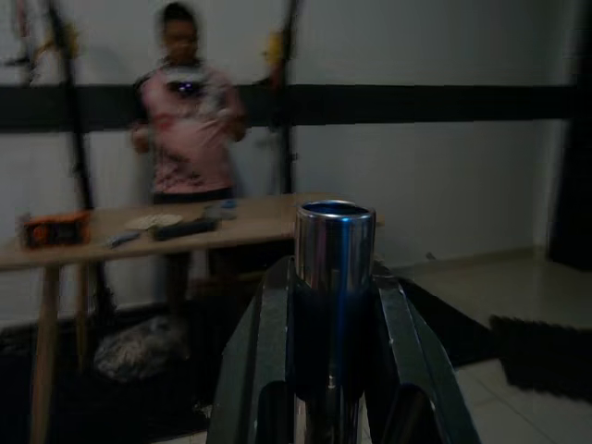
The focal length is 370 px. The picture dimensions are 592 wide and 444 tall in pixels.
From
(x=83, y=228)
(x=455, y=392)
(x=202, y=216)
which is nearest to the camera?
(x=455, y=392)

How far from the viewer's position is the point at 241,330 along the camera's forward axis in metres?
0.07

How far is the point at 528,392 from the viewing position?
3.826 ft

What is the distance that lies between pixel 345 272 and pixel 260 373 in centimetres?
2.6

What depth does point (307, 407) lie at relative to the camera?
86mm

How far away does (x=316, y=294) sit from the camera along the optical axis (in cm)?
7.8

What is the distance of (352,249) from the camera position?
2.96 inches

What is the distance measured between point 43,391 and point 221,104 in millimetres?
1021

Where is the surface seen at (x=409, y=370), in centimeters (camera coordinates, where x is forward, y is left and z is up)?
(6.4, -2.0, -2.6)

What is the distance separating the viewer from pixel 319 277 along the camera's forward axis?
3.03 inches

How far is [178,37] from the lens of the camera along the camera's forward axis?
1.19 meters

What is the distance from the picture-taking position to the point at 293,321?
75 millimetres

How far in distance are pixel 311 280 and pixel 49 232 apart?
97.0 cm

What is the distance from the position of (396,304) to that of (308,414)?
0.03 meters

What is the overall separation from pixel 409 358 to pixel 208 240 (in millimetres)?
881

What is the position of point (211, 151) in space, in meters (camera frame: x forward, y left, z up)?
(1.346, 0.301, 0.260)

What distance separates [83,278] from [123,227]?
1.119 feet

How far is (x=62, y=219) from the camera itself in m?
0.86

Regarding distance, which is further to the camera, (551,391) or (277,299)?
(551,391)

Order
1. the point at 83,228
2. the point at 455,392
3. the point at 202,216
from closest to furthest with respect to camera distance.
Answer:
the point at 455,392, the point at 83,228, the point at 202,216

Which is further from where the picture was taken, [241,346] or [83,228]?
[83,228]

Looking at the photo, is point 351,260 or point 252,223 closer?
point 351,260

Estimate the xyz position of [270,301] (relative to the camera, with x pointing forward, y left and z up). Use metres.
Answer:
(0.076, 0.005, -0.016)
